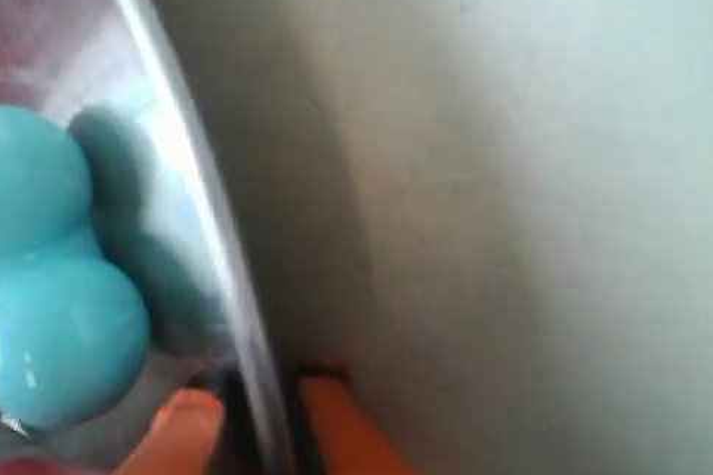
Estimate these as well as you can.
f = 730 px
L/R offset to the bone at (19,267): 3.6 cm to the left.
